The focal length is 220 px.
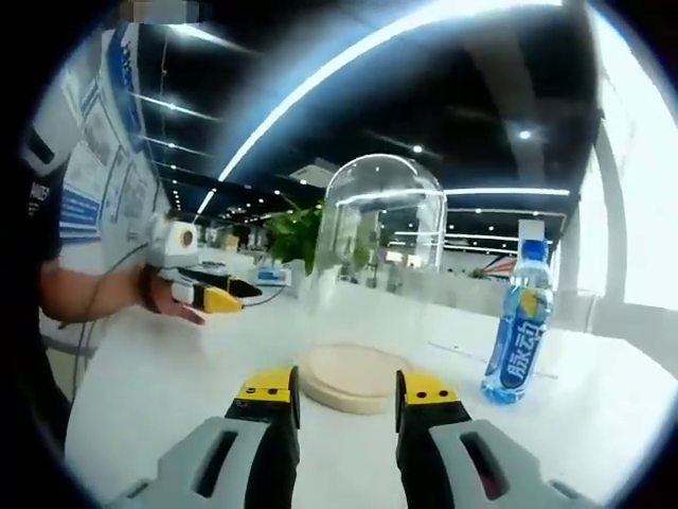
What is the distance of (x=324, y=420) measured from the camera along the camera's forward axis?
172 mm

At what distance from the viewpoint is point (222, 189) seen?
4636 millimetres

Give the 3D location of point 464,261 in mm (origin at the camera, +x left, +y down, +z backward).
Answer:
(-2787, -2, -4862)

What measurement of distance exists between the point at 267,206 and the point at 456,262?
4.673 metres

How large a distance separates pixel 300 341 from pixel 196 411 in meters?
0.241

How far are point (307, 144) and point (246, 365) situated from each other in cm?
374.4

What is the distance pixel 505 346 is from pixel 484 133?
10.313ft

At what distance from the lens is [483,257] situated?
457.7 centimetres

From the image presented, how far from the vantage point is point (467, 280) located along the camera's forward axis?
41.77 inches

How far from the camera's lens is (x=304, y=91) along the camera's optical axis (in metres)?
1.914

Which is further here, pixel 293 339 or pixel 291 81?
pixel 291 81

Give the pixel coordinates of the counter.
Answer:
(159,393)

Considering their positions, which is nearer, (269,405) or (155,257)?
(269,405)

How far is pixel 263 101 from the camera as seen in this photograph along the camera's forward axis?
2.251m

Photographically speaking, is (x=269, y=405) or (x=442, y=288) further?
(x=442, y=288)

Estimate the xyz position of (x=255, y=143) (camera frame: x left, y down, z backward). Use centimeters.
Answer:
(161.8, -207.5, -333.3)

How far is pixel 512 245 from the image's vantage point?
4201 mm

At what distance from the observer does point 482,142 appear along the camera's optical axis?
238.7 cm
